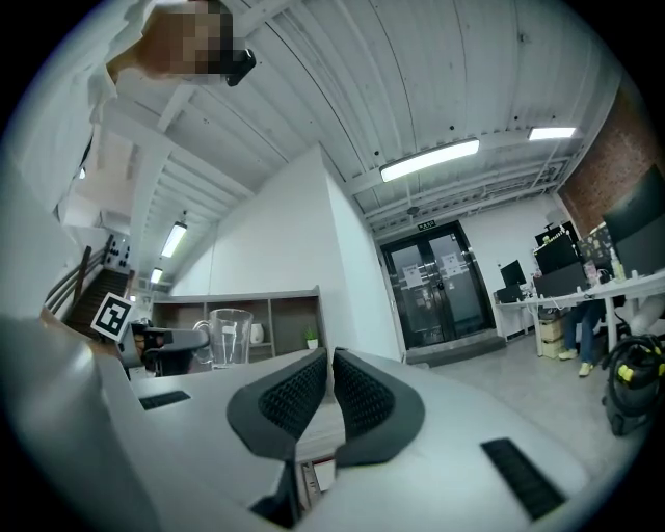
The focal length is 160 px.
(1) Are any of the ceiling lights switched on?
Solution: Yes, they are lit.
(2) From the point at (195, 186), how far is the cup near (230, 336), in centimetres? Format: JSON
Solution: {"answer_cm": 239}
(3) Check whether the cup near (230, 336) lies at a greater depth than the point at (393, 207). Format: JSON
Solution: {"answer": false}
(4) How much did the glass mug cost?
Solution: Can't tell from the photo.
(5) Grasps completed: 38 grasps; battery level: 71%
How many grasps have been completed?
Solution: 38 grasps
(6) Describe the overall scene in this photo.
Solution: This is a wide fisheye view of an office or workshop with white walls, a white ceiling and long ceiling lights. A dark gripper is in the foreground, with a clear glass mug and a shelf unit behind it. Farther back there are dark-framed double doors, and desks with monitors stand along the right side.
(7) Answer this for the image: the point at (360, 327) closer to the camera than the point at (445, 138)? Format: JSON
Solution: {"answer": true}
